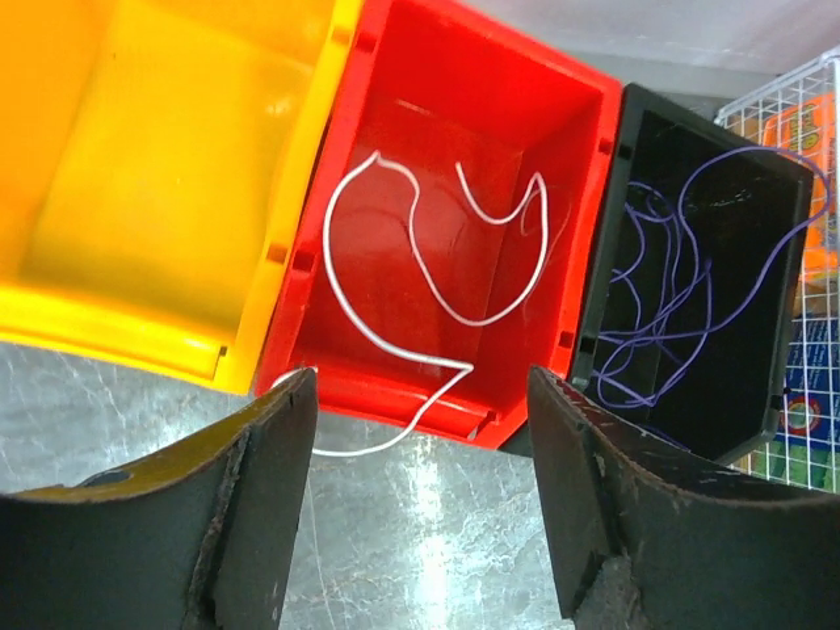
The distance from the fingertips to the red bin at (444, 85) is 172 millimetres.
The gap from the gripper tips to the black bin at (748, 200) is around 243 millimetres.
